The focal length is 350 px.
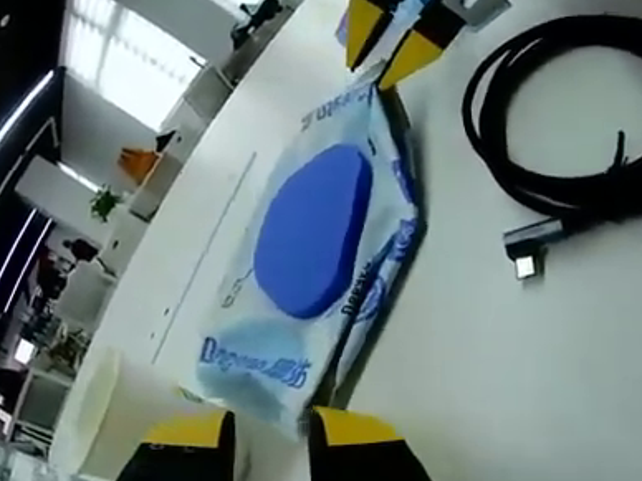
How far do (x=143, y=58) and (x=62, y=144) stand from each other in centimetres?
308.3

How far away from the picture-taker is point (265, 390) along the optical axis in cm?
15.7

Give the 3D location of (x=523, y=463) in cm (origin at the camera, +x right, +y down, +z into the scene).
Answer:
(6.4, 6.6, 7.7)

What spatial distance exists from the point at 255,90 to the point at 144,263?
0.463m

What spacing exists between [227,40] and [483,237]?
3.282 m

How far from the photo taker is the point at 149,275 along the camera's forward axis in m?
0.568

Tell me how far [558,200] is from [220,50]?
341.2 centimetres

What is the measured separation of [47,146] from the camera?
413.5 cm

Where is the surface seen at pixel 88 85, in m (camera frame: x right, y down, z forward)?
(-3.127, -2.201, 3.701)

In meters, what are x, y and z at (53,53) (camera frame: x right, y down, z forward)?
(-3.480, -2.591, 3.174)

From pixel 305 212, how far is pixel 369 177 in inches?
1.83

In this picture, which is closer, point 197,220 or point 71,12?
point 197,220

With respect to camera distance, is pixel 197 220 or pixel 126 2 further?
pixel 126 2

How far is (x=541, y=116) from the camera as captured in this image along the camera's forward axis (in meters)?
0.137

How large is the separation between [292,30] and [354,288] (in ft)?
3.358

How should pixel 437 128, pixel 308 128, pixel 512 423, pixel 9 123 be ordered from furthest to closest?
pixel 9 123
pixel 308 128
pixel 437 128
pixel 512 423

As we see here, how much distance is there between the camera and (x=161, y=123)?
4059mm

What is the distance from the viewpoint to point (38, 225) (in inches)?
152.96

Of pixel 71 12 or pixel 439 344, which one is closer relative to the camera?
pixel 439 344

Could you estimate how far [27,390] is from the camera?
1.697 metres

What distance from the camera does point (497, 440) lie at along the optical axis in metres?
0.089

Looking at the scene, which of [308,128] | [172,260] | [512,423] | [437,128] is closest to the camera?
[512,423]

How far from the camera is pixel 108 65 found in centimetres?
331.4
